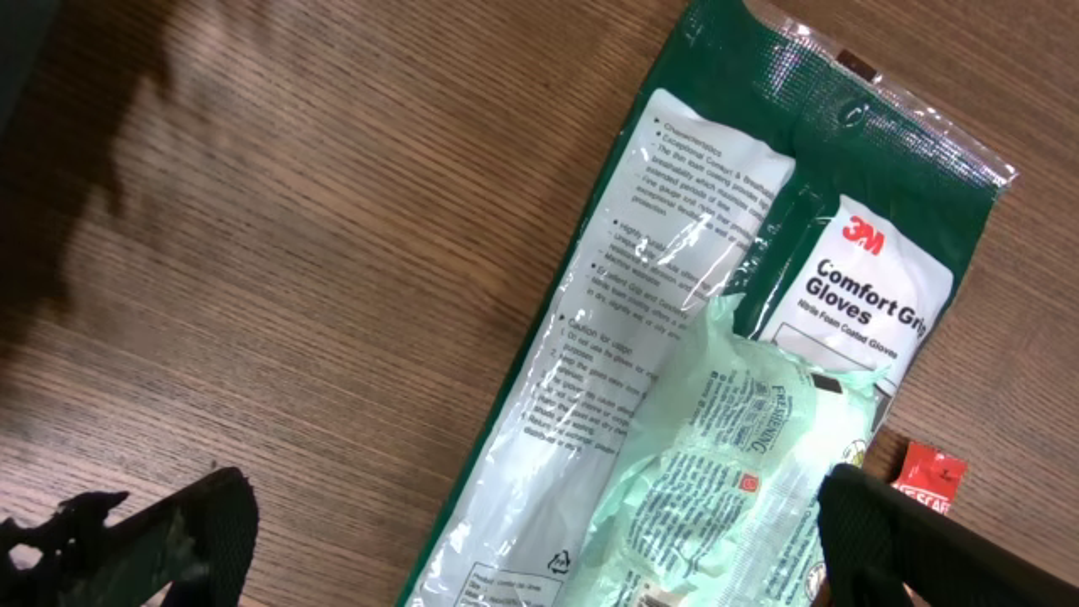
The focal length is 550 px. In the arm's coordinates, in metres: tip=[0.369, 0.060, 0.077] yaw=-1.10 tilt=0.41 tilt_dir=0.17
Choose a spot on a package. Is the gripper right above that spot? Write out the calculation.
Package: at (751, 110)
Where the gripper would land: (505, 389)
Gap right in the image: about 0.080 m
Gap up in the image: about 0.093 m
Image right, in the arm's axes = (cos(yaw), sin(yaw)) = (cos(-1.10), sin(-1.10)) = (0.454, -0.891)
Image up, in the arm's axes = (-sin(yaw), cos(yaw)) = (0.891, 0.454)
Move = gap right * image right + gap up * image up = 0.080 * (0.454, -0.891) + 0.093 * (0.891, 0.454) = (0.119, -0.029) m
New position = tip + move = (0.369, 0.060) + (0.119, -0.029) = (0.488, 0.031) m
Distance to move = sqrt(0.119^2 + (-0.029)^2) = 0.122 m
Lined up (within 0.02 m)? 0.122 >= 0.02, so no
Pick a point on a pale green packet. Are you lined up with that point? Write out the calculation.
Pale green packet: at (751, 420)
Where the gripper would land: (505, 389)
Gap right in the image: about 0.065 m
Gap up in the image: about -0.002 m
Image right, in the arm's axes = (cos(yaw), sin(yaw)) = (cos(-1.10), sin(-1.10)) = (0.454, -0.891)
Image up, in the arm's axes = (-sin(yaw), cos(yaw)) = (0.891, 0.454)
Move = gap right * image right + gap up * image up = 0.065 * (0.454, -0.891) + (-0.002) * (0.891, 0.454) = (0.028, -0.059) m
New position = tip + move = (0.369, 0.060) + (0.028, -0.059) = (0.397, 0.001) m
Distance to move = sqrt(0.028^2 + (-0.059)^2) = 0.065 m
Lined up (within 0.02 m)? 0.065 >= 0.02, so no
